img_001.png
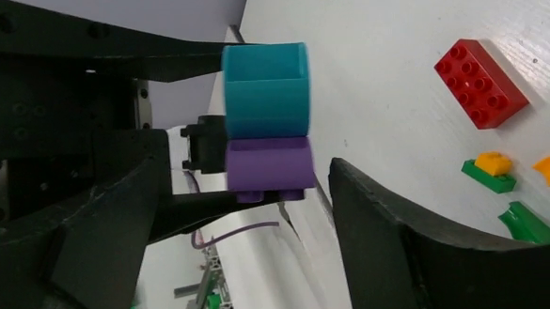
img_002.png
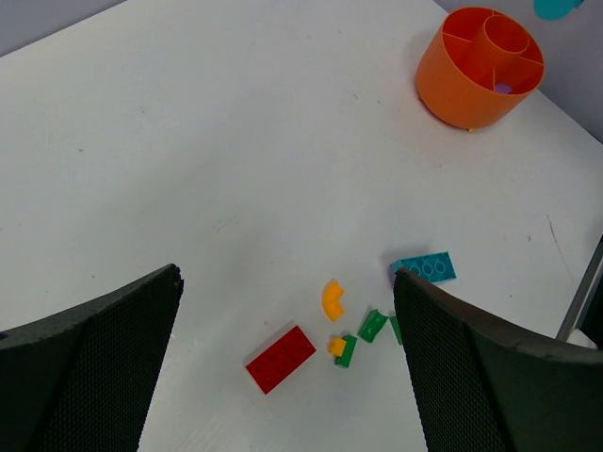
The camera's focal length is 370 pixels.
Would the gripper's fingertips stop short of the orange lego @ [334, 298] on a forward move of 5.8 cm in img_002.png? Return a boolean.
True
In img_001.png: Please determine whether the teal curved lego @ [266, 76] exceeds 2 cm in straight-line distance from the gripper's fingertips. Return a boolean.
True
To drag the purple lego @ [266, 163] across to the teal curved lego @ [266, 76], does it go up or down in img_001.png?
Up.
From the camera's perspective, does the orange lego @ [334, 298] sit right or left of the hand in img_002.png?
Right.
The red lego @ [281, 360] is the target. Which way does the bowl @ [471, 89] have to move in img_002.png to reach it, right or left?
Left.
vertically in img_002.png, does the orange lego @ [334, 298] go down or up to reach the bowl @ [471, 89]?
Up.
